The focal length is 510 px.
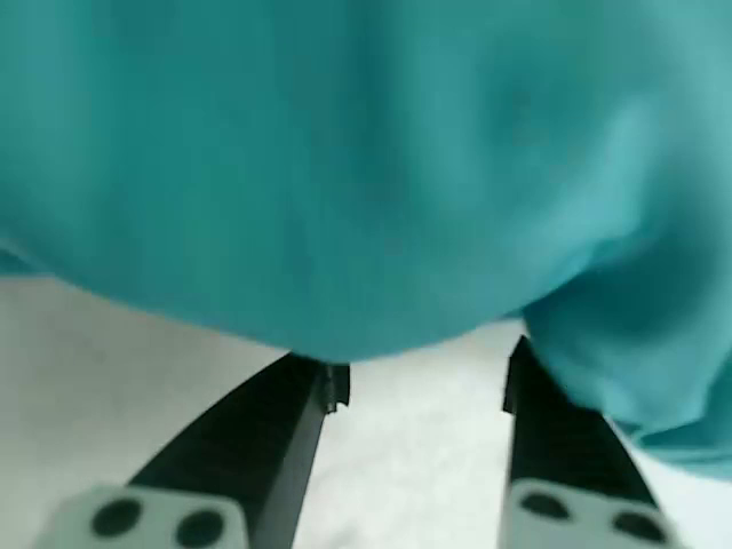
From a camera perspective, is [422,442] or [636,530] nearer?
[636,530]

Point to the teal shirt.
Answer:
(344, 172)

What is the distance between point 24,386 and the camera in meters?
0.138

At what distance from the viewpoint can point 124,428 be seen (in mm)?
142

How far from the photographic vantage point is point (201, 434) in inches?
3.68

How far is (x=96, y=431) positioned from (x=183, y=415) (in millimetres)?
23

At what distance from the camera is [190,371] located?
0.142 metres

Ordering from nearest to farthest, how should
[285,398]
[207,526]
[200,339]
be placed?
[207,526], [285,398], [200,339]

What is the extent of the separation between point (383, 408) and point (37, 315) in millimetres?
96

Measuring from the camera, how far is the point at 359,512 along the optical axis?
152mm

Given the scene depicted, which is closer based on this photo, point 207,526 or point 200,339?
point 207,526

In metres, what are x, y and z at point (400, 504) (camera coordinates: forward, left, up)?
(0.153, -0.007, -0.068)

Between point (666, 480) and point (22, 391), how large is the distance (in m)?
0.184

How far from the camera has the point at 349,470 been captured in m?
0.150

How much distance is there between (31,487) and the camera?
14.2 cm

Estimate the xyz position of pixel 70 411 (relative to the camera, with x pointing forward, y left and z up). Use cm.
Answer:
(14.0, 8.3, -3.7)

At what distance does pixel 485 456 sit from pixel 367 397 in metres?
0.040

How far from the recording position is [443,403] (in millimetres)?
149
